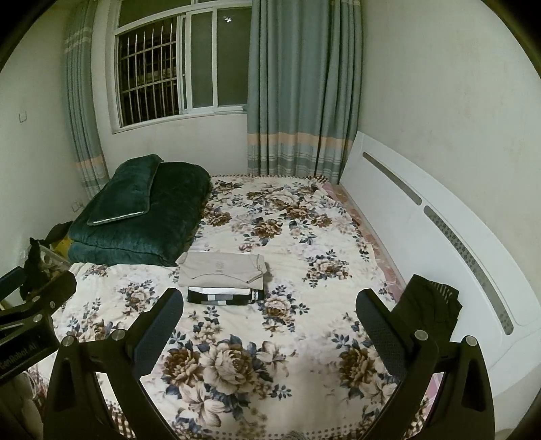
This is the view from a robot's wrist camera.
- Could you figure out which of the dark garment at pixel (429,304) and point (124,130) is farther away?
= point (124,130)
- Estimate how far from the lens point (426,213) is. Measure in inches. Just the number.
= 29.6
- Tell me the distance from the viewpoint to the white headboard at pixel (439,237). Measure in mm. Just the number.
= 664
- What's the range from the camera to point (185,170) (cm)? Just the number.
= 119.5
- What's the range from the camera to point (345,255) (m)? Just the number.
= 0.938
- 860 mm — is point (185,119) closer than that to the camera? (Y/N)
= N
